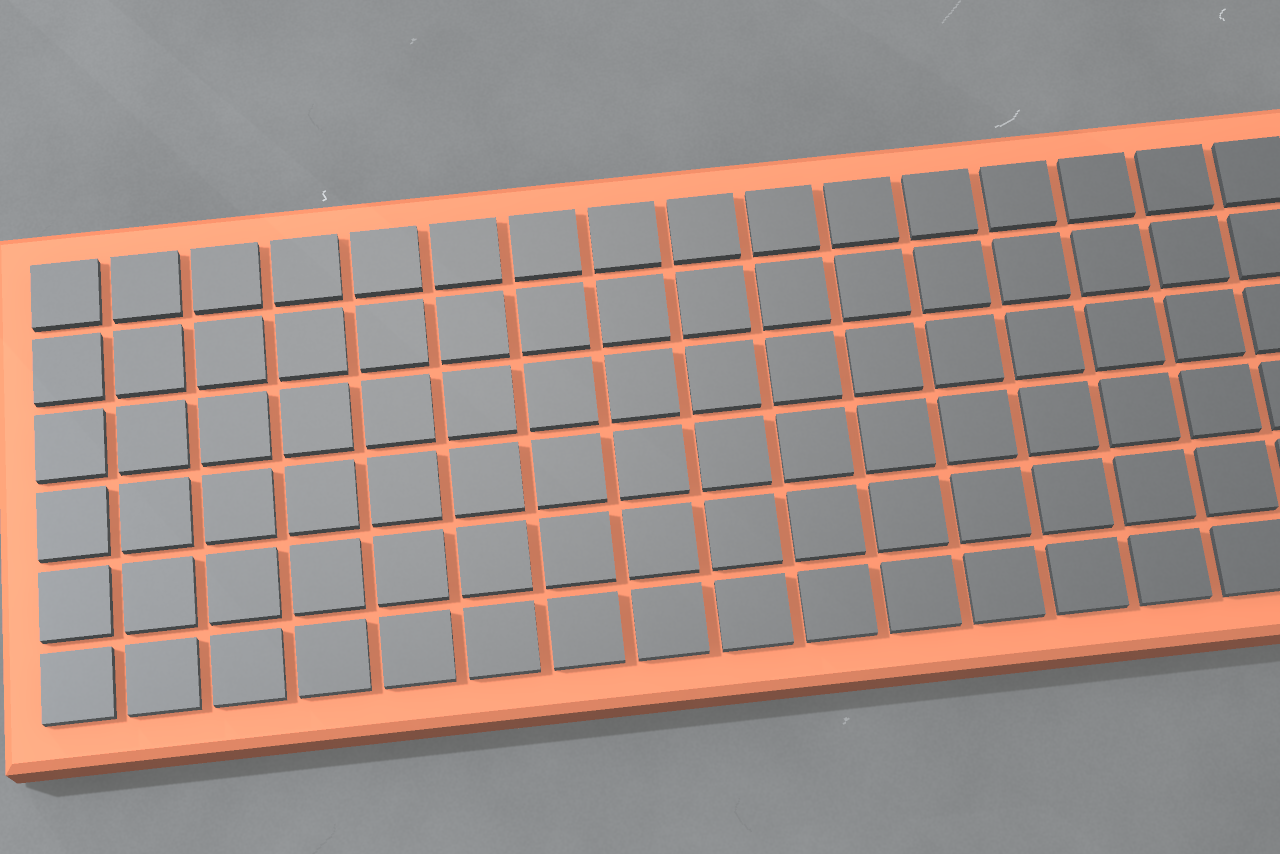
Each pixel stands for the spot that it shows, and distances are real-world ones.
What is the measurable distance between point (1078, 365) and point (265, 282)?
0.632 ft

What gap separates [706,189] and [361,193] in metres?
0.087

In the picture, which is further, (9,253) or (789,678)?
(9,253)

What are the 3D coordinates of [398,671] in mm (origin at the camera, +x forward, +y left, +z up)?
(510, 54, -55)

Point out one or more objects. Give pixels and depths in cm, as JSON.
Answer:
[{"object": "keyboard", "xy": [638, 444], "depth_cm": 52.7}]

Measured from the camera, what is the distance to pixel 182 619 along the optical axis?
1.686ft

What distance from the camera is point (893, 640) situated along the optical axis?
20.26 inches

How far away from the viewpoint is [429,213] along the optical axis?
1.804 feet

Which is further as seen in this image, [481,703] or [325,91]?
[325,91]

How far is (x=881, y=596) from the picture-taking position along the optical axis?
51.8 cm

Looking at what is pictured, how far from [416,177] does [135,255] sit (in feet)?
0.237

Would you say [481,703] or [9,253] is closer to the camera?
[481,703]

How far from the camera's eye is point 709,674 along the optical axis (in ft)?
1.681

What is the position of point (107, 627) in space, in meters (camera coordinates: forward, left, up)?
(0.513, 0.120, -0.045)

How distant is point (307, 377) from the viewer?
535mm

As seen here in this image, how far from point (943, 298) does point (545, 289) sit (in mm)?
94

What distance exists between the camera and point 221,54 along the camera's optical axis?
0.580 metres

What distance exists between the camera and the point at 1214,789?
0.517 m
